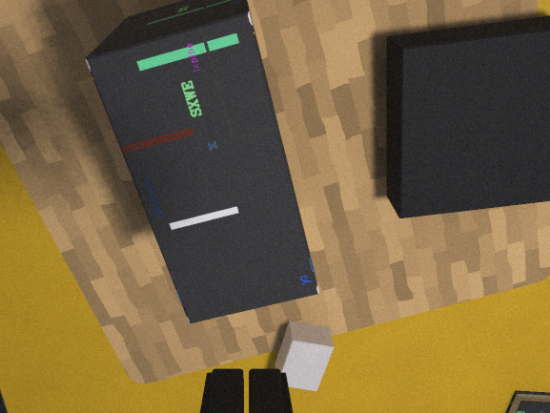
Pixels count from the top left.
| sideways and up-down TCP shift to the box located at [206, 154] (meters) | 0.015 to the left / 0.006 up |
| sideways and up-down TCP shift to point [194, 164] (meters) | 0.019 to the left / 0.002 up |
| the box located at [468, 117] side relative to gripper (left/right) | right |
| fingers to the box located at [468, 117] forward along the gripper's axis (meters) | 0.185 |
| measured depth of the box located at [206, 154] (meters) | 0.216 |
